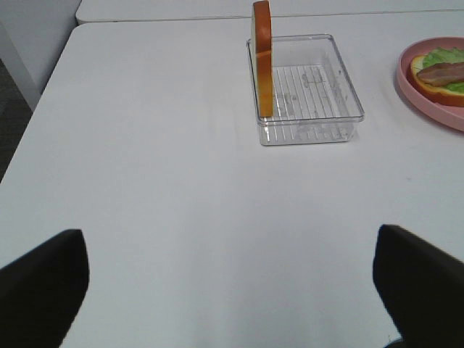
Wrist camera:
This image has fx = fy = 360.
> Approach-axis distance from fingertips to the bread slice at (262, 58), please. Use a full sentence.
Measured along the approach axis, the fingertips are short of the bread slice at (262, 58) by 356 millimetres.
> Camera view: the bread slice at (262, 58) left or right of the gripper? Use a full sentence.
To bring the tool in line with the bread slice at (262, 58), nudge it right.
